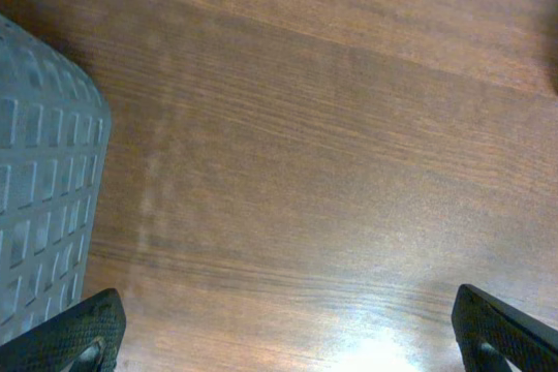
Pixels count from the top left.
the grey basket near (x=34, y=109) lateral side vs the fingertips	Left.
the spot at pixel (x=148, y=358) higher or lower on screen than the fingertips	Lower.
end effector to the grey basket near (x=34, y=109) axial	12.9 cm.
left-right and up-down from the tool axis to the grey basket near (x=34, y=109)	15.4 cm to the left, 2.6 cm up.
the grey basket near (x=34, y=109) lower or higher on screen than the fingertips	Higher.
